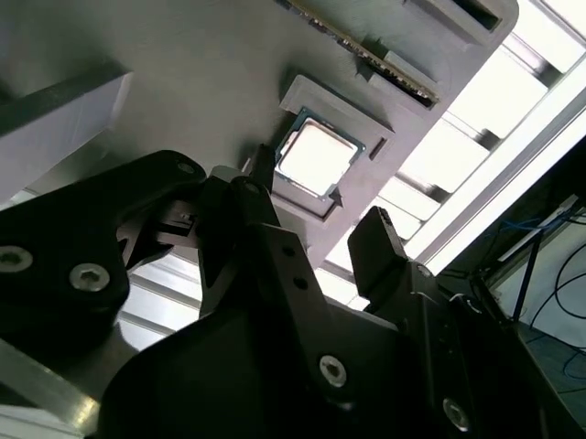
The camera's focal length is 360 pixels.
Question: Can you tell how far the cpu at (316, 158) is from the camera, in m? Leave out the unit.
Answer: 0.182

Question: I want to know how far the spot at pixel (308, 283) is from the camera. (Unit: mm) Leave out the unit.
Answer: 82

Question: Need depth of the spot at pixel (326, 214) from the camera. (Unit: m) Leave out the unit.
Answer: 0.203

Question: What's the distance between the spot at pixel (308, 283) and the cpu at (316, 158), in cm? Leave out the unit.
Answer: 11.0

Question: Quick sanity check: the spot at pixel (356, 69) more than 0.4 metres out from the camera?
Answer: No.

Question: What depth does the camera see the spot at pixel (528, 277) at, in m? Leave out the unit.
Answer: 1.035

